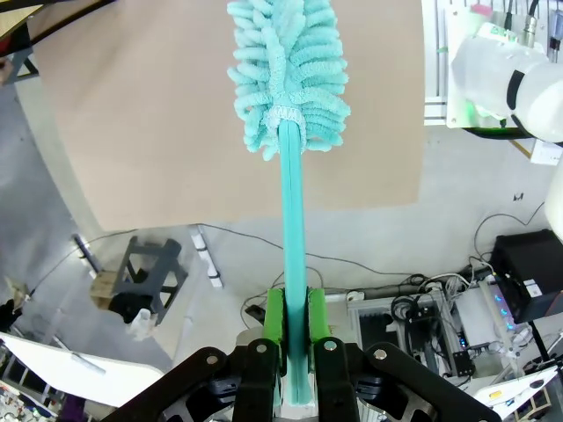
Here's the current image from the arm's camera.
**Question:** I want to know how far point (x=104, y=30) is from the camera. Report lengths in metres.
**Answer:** 0.35 metres

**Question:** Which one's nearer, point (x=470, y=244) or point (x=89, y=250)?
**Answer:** point (x=470, y=244)

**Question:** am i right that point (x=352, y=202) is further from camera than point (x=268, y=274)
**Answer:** no

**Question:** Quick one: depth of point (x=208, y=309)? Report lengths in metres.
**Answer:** 2.17 metres

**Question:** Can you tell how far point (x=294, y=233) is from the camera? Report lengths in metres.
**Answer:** 0.14 metres

